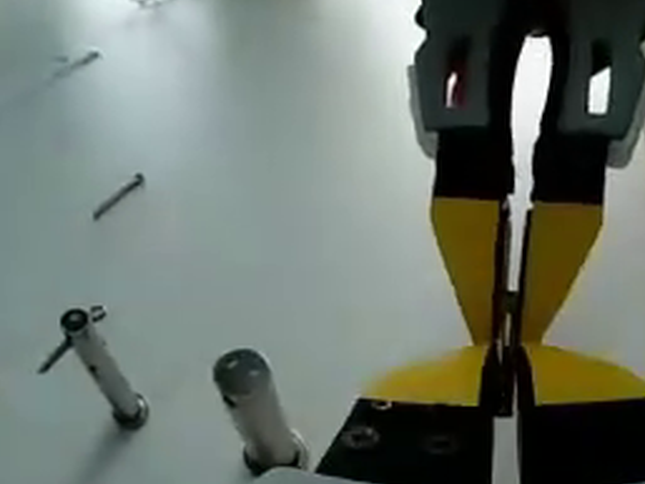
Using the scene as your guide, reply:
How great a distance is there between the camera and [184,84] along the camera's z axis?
0.477 meters

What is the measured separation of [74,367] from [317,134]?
0.251 m

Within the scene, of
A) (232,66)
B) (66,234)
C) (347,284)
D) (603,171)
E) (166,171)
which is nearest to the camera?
(603,171)

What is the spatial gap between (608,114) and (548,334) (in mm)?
144

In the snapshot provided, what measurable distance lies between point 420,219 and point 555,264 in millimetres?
189

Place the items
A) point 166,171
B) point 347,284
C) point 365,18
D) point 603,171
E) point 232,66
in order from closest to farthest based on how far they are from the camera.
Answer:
point 603,171 → point 347,284 → point 166,171 → point 232,66 → point 365,18

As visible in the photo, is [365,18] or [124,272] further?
[365,18]

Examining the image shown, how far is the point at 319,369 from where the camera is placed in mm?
246

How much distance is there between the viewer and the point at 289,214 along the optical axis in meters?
0.333

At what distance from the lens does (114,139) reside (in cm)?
40.6

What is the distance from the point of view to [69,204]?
0.342 meters

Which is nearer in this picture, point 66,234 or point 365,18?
point 66,234

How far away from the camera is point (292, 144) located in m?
0.394

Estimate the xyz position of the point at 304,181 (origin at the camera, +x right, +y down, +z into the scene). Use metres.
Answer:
(-0.012, -0.040, 0.359)

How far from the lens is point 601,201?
13.2cm

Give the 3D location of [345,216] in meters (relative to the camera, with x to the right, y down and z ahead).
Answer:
(0.014, -0.015, 0.329)

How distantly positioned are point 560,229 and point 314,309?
15.9 centimetres

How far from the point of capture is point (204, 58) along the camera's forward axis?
1.706 ft

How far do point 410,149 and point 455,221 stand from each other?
9.63 inches

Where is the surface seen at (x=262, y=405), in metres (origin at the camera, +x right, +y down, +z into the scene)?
(-0.022, 0.053, 0.170)

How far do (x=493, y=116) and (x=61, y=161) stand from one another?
34.7 cm

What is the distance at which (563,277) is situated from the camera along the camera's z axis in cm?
13.5

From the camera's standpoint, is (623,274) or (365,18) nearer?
(623,274)
